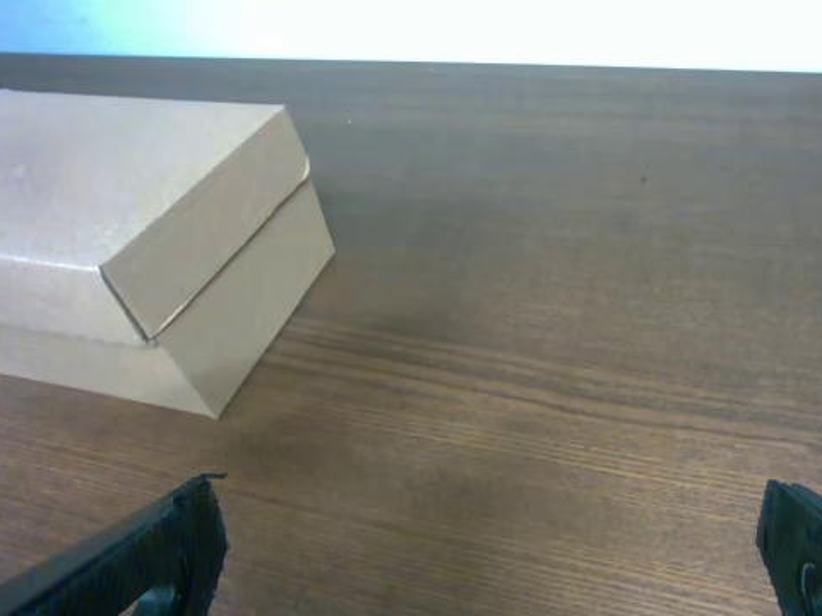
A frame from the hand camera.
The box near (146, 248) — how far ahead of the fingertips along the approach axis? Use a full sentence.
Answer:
The approach depth from the fingertips to the box is about 13.6 centimetres.
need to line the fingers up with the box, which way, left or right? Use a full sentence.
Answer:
Relative to the end effector, the box falls on the left.
